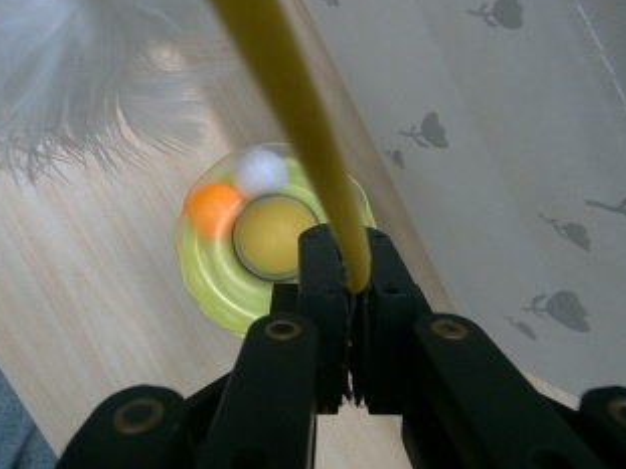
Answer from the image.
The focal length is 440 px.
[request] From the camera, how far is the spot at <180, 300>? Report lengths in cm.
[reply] 26.8 cm, roughly.
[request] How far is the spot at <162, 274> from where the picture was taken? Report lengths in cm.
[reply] The spot at <162, 274> sits about 26.6 cm away.
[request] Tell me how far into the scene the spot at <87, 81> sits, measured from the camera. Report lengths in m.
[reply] The depth is 0.252 m.
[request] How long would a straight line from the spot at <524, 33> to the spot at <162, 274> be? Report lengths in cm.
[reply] Somewhere around 22.3 cm.
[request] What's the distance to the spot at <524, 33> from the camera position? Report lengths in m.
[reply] Roughly 0.138 m.
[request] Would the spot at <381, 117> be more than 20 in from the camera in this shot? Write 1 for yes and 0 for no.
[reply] 0
